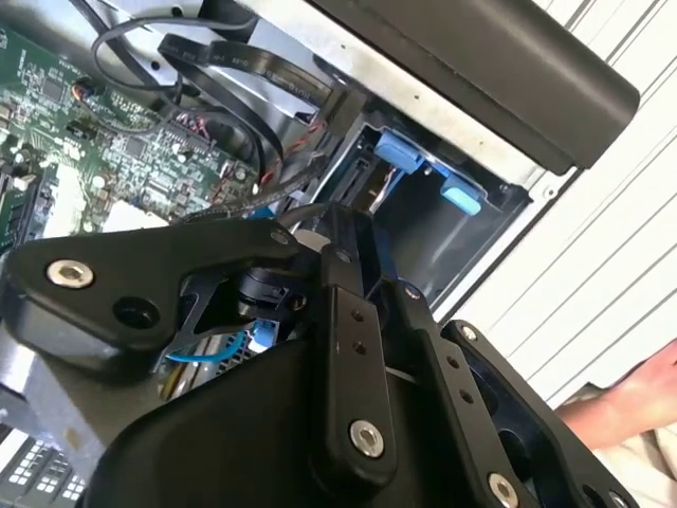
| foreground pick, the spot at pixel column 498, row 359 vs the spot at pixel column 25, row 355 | spot at pixel column 25, row 355 |
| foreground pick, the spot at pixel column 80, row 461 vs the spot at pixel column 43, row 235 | spot at pixel column 80, row 461 |
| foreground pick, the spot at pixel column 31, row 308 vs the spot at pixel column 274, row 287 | spot at pixel column 31, row 308 |
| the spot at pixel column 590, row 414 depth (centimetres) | 57.9 |
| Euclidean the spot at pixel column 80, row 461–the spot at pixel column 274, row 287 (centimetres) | 5.8 |
